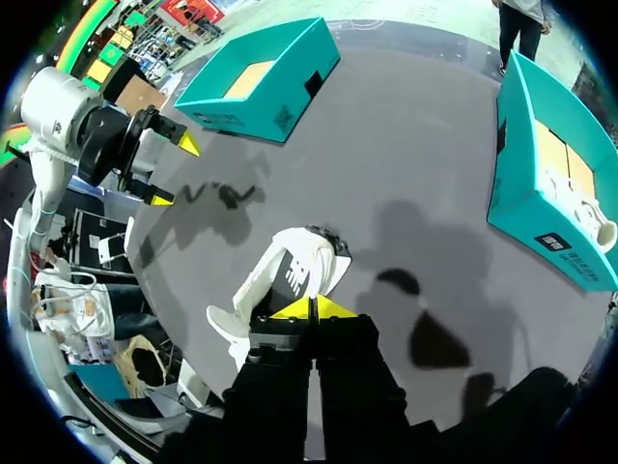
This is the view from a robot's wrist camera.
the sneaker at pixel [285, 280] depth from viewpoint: 28.5 cm
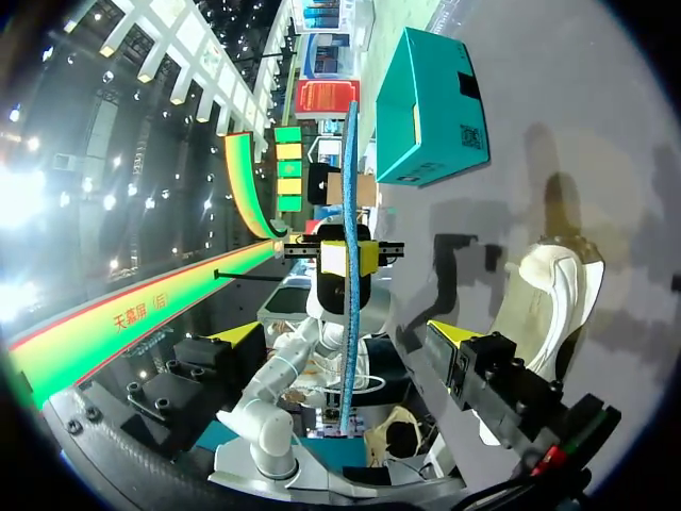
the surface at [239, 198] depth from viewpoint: 711.3 cm
